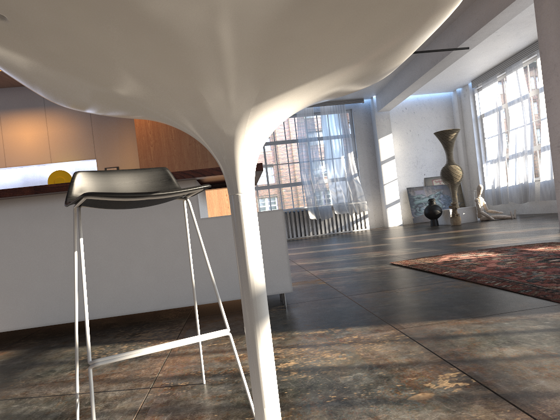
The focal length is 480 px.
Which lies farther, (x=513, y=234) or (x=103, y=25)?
(x=513, y=234)

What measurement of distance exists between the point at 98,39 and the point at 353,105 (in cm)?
1479

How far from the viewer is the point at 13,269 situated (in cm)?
297

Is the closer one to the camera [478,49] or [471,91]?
[478,49]

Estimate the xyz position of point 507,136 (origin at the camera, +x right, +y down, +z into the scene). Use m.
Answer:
(5.62, -2.29, 13.15)

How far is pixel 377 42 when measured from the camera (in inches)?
32.0

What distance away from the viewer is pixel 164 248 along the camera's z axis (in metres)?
3.09

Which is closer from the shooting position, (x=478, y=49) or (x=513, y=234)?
(x=513, y=234)

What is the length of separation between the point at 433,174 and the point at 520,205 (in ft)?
10.5

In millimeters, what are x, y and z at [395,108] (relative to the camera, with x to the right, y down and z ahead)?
(2950, -3501, 15135)

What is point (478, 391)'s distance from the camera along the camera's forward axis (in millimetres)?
1466

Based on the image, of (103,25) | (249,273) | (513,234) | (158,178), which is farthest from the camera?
(513,234)

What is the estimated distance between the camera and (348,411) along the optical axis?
4.71 ft

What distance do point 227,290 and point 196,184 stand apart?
28.0 inches

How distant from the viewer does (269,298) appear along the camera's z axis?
3730 mm

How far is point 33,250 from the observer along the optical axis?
2.99 meters

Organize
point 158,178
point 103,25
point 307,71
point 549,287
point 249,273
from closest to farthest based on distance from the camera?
point 103,25
point 307,71
point 249,273
point 158,178
point 549,287

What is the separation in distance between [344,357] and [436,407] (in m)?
0.62

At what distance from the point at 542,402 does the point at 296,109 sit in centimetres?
107

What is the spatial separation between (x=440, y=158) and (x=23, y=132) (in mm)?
12439

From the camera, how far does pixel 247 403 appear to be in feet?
5.22

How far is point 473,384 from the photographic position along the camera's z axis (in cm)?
153

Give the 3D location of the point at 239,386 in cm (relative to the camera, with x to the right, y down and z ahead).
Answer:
(-22, 61, 177)
